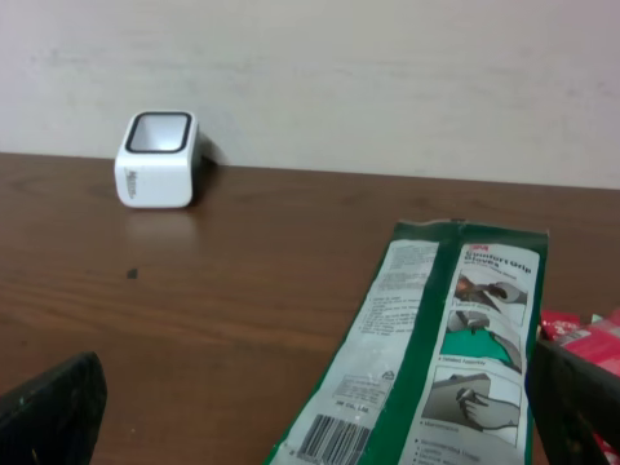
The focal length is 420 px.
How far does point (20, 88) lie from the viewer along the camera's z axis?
599 millimetres

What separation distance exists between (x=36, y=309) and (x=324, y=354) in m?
0.247

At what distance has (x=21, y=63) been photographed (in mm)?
579

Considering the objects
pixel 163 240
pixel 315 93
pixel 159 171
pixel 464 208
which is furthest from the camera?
pixel 315 93

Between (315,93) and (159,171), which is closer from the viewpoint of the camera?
(159,171)

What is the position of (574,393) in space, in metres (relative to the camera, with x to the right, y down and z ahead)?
(0.050, 0.030, 0.079)

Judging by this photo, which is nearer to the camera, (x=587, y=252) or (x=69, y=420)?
(x=69, y=420)

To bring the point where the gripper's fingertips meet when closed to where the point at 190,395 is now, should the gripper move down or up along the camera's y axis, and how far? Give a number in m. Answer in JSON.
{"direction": "down", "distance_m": 0.077}

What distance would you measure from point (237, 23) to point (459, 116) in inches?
12.35

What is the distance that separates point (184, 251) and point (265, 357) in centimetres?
16.9

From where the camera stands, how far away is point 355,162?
61.0 centimetres

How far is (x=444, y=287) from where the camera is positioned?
0.322m

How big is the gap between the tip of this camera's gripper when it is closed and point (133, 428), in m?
0.219

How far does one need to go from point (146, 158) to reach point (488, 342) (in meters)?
0.402

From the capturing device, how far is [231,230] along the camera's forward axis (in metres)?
0.470

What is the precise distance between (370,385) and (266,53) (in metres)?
0.437

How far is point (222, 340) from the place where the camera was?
1.074 feet

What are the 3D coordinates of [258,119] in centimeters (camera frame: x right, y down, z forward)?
(-7.2, -15.9, 59.0)

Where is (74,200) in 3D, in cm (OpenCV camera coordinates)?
(-29.6, -4.0, 52.1)

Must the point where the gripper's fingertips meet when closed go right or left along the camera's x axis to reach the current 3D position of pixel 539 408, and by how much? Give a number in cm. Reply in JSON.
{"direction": "right", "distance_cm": 5.1}

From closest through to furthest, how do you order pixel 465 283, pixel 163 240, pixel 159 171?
1. pixel 465 283
2. pixel 163 240
3. pixel 159 171

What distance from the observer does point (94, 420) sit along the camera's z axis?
8.9 cm

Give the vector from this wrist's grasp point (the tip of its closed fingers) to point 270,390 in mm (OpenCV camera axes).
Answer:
(-27, 75, 195)

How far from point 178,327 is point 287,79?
36.3cm

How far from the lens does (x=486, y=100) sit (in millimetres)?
546

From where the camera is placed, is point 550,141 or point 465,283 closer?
point 465,283

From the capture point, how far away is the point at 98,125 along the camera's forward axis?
61.8 centimetres
